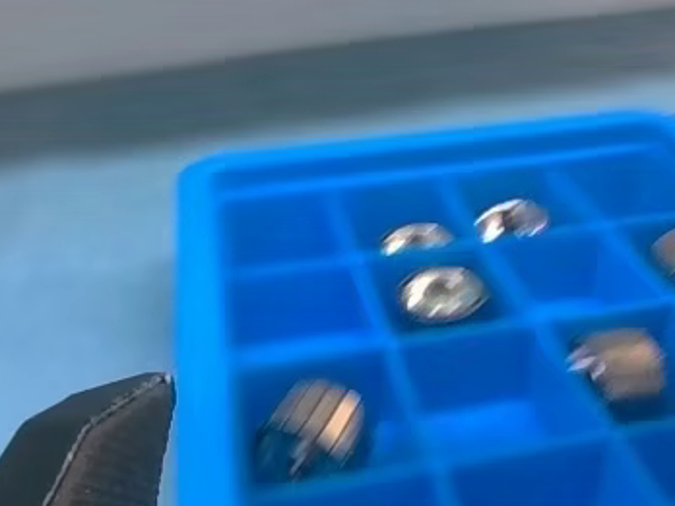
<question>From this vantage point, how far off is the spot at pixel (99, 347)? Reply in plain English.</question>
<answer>Its depth is about 12.2 inches.</answer>
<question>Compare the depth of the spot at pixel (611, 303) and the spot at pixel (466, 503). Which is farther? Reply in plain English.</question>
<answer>The spot at pixel (611, 303) is farther.</answer>
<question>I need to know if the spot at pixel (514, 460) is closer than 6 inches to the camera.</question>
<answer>no</answer>
